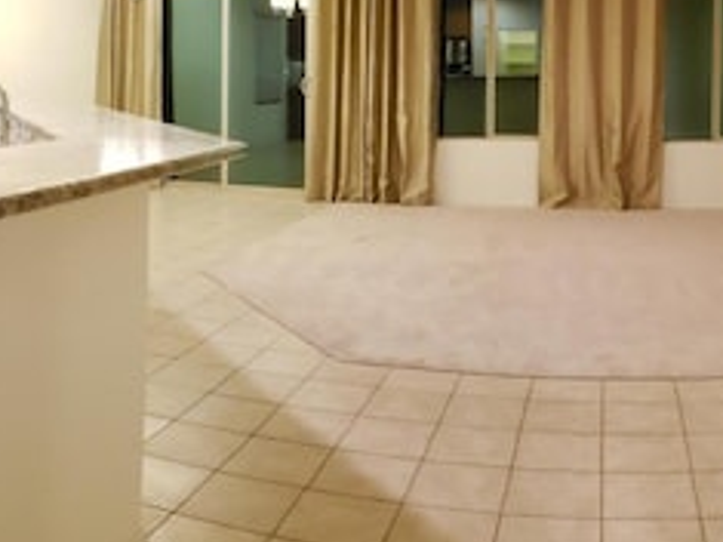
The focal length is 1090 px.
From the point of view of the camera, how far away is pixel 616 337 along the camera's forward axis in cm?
549

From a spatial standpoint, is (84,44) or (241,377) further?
(84,44)

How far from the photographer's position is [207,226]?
27.2 ft

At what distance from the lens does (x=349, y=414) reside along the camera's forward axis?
4141 millimetres

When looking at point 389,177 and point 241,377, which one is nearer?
point 241,377

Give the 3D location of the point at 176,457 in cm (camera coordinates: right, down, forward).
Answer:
(-60, 60, 354)

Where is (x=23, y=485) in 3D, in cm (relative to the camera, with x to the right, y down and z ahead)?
(-70, 45, 223)

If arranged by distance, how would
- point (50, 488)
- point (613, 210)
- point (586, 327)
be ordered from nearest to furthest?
point (50, 488)
point (586, 327)
point (613, 210)

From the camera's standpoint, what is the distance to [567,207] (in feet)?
32.2

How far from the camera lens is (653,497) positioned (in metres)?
3.59

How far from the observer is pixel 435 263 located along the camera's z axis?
7.09m

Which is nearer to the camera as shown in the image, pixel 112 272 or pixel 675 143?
pixel 112 272

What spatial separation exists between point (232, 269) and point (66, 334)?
428 centimetres

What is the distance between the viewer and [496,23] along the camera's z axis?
10.0 m

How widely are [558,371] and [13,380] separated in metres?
3.12

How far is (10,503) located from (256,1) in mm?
8661

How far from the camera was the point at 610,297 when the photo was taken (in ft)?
20.9

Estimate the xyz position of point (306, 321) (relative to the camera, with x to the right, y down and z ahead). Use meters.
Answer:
(-0.28, 0.25, 5.42)

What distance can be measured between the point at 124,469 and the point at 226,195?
7.54 meters

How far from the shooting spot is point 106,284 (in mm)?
2494

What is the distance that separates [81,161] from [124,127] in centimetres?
118

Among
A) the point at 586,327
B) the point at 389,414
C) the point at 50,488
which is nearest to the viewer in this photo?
the point at 50,488

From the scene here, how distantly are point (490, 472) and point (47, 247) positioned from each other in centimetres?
190
